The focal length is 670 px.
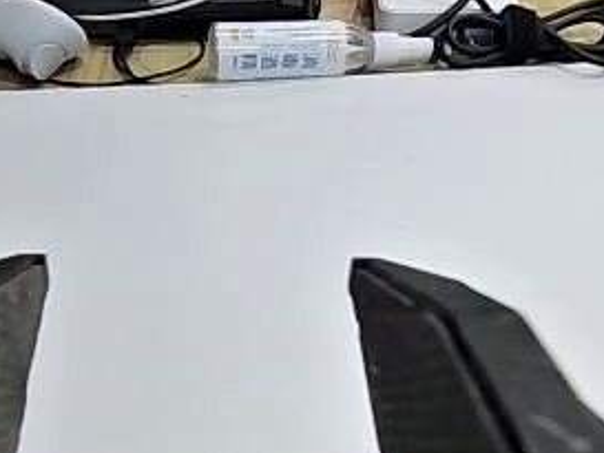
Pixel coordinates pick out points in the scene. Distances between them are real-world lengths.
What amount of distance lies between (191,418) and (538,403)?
200mm

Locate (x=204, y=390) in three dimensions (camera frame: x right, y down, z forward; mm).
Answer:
(-38, 64, 257)

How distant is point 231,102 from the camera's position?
41.5 centimetres

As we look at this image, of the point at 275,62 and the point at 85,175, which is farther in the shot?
the point at 275,62

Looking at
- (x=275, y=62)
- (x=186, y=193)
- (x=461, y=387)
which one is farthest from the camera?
(x=275, y=62)

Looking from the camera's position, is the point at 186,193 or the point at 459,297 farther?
the point at 186,193

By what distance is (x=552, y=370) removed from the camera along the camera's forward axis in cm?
7.0

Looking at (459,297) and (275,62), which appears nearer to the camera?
(459,297)

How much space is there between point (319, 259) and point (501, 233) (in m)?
0.087

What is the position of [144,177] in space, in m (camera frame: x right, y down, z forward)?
(-0.086, -0.027, 0.358)

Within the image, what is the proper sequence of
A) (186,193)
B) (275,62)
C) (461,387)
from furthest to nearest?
(275,62)
(186,193)
(461,387)

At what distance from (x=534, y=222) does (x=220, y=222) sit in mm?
150

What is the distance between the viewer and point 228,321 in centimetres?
28.3

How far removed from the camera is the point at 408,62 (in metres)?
0.453

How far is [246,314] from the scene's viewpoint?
28.7cm

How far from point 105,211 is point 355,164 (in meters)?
0.136

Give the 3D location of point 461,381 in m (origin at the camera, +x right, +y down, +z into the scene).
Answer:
(0.015, 0.015, 0.068)

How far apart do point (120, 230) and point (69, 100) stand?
134 millimetres

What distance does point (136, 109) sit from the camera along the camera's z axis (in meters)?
0.407

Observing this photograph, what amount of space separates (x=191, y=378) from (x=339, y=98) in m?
0.221

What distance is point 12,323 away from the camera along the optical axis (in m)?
0.080

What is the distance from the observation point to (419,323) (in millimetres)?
78

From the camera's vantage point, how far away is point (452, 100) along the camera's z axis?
0.420m
